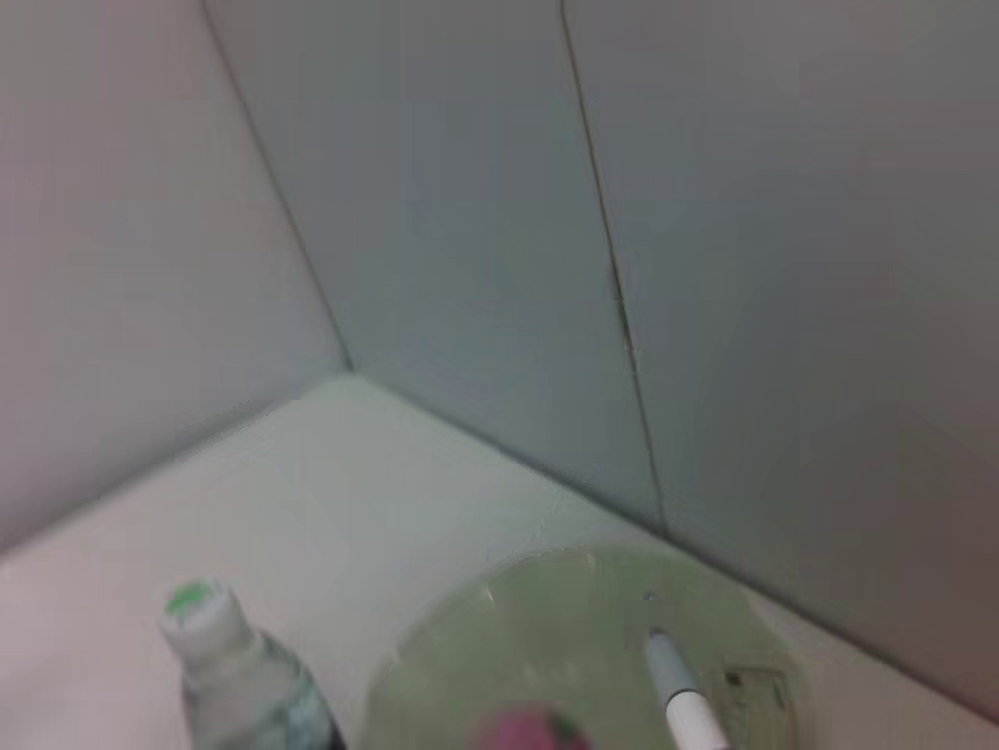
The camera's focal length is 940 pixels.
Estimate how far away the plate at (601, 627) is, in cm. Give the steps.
Actual span: about 20.1 cm
Edges: (400, 648), (785, 648)
Apparent span = 785 - 400 = 385 px
Depth = focal length * actual span / apparent span = 940 * 20.1 / 385 = 49.1 cm
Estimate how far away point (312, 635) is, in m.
0.617
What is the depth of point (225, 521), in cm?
74.9
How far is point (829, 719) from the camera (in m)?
0.486
